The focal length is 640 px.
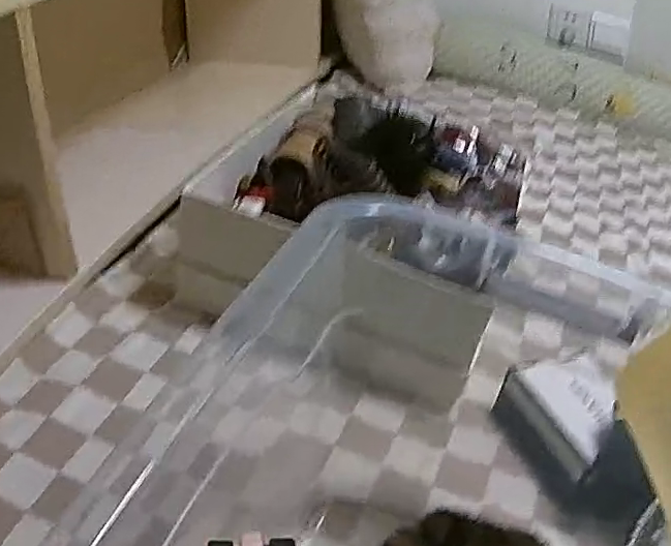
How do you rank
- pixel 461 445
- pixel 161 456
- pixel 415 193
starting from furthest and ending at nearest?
pixel 415 193
pixel 461 445
pixel 161 456

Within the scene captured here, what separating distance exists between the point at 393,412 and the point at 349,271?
0.659 feet

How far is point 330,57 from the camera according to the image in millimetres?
1127

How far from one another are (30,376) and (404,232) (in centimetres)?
32.1

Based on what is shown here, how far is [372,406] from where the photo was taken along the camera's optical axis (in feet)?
1.62

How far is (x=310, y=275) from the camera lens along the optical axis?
10.76 inches

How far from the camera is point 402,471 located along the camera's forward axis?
17.41 inches

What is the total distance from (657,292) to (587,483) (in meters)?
0.18

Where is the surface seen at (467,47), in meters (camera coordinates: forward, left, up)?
(1.182, -0.266, 0.450)

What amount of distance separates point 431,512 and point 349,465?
0.08 m

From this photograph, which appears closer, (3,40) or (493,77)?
(3,40)

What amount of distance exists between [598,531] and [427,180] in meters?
0.34

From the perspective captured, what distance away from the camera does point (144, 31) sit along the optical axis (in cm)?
98.0

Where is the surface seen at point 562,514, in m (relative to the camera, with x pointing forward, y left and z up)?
(0.426, -0.174, -0.169)

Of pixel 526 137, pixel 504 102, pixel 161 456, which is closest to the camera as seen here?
pixel 161 456

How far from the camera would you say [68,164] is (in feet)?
2.39

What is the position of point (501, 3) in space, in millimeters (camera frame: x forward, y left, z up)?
(1228, -360, 576)

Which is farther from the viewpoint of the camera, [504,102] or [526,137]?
[504,102]

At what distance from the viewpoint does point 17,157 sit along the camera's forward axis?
0.46 meters

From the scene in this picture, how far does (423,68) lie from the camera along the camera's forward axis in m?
1.12

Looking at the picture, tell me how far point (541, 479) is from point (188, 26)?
96.9cm

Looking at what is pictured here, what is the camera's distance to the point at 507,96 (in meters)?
1.16
